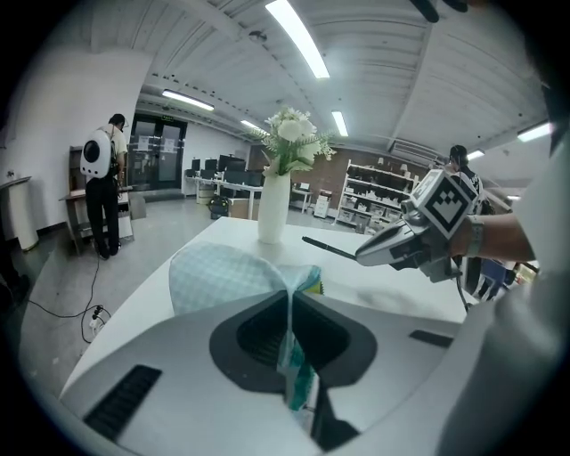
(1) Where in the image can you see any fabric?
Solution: x=226, y=277
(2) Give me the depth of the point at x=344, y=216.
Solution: 392 centimeters
